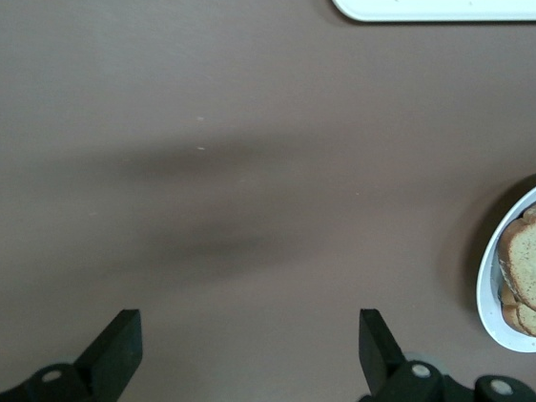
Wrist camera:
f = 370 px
For the jaws to reach the white plate located at (x=510, y=339), they need to travel 11.2 in to the right, 5.9 in down and 9.9 in forward.
